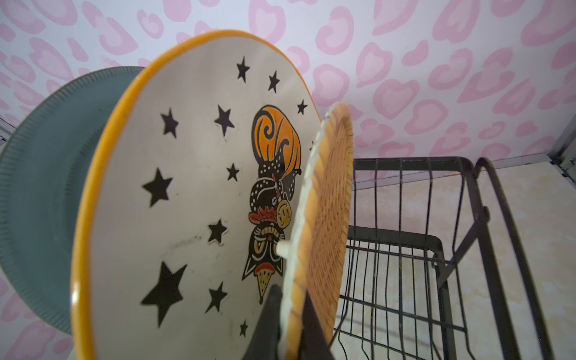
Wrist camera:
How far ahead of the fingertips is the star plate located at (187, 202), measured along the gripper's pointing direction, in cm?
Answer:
roughly 2.0 cm
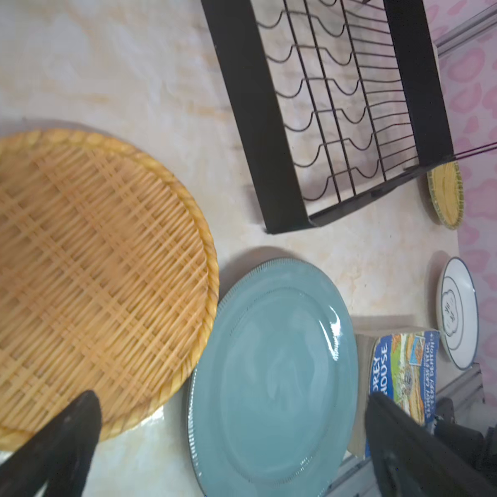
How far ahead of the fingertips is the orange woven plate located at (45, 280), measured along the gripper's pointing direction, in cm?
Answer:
roughly 8.1 cm
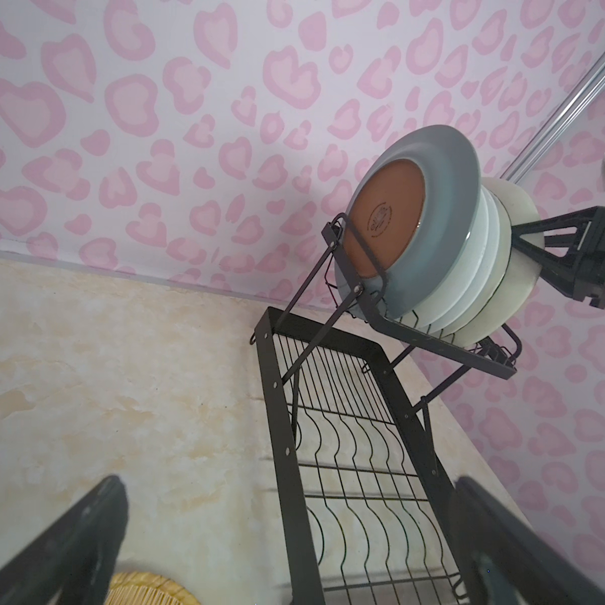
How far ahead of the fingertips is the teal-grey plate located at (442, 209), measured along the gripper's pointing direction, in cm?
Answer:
roughly 26.6 cm
